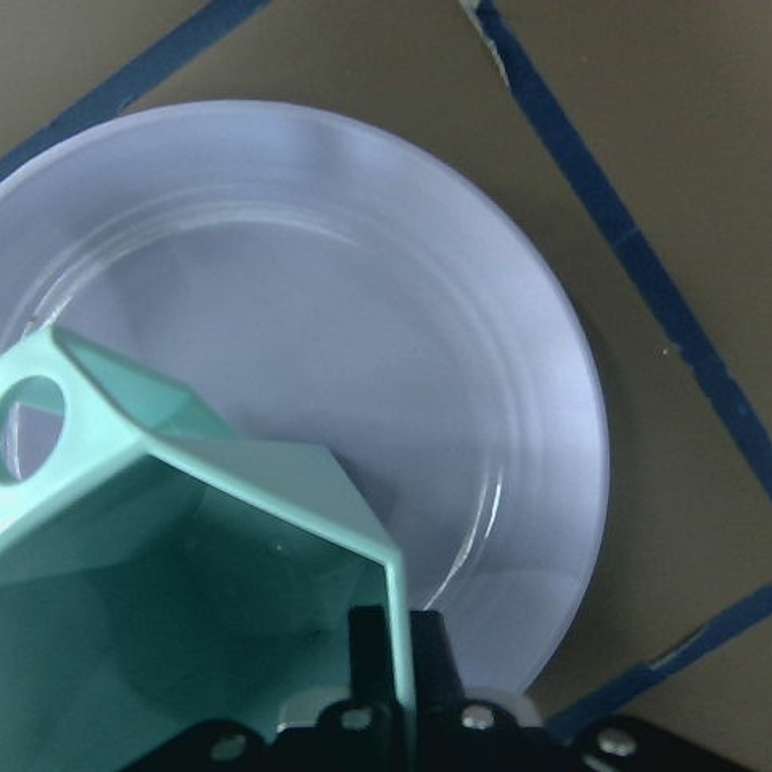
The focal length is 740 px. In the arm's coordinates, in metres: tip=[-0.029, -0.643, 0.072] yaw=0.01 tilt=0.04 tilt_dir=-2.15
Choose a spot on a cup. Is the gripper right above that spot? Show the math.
Cup: pixel (140, 579)
Where the gripper would land: (381, 536)
Error right in the picture ≈ -0.071 m
Error up in the picture ≈ -0.005 m
Picture right, in the arm's axes = (cos(yaw), sin(yaw)) = (cos(0.01), sin(0.01)) = (1.000, 0.010)
Picture up, in the arm's axes = (-sin(yaw), cos(yaw)) = (-0.010, 1.000)
Move = error right * picture right + error up * picture up = -0.071 * (1.000, 0.010) + (-0.005) * (-0.010, 1.000) = (-0.071, -0.006) m
New position = tip + move = (-0.029, -0.643) + (-0.071, -0.006) = (-0.100, -0.649) m
Distance to move = sqrt((-0.071)^2 + (-0.006)^2) = 0.071 m
Lined up (within 0.02 m)? 0.071 >= 0.02, so no
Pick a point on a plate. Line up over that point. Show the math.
Plate: pixel (333, 274)
Where the gripper would land: (381, 536)
Error right in the picture ≈ -0.015 m
Error up in the picture ≈ 0.082 m
Picture right, in the arm's axes = (cos(yaw), sin(yaw)) = (cos(0.01), sin(0.01)) = (1.000, 0.010)
Picture up, in the arm's axes = (-sin(yaw), cos(yaw)) = (-0.010, 1.000)
Move = error right * picture right + error up * picture up = -0.015 * (1.000, 0.010) + 0.082 * (-0.010, 1.000) = (-0.016, 0.082) m
New position = tip + move = (-0.029, -0.643) + (-0.016, 0.082) = (-0.045, -0.561) m
Distance to move = sqrt((-0.016)^2 + 0.082^2) = 0.084 m
Already lined up (within 0.02 m)? 0.084 >= 0.02, so no
